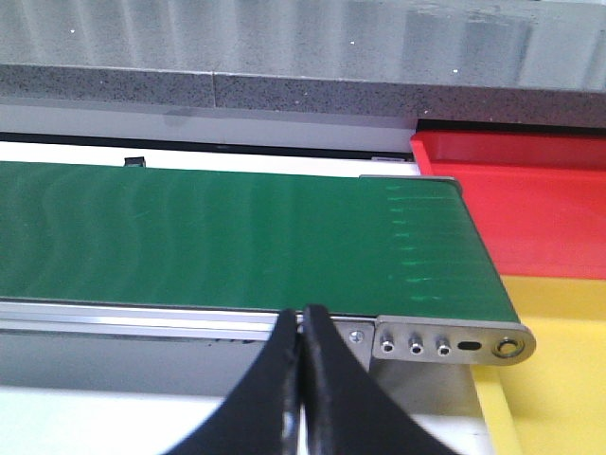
the yellow plastic tray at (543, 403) side relative to gripper (left/right): right
the yellow plastic tray camera distance (metres): 0.278
the glossy green conveyor belt from gripper fingertips (metres): 0.179
Up/down (gripper camera) from the gripper's centerline to the yellow plastic tray: down
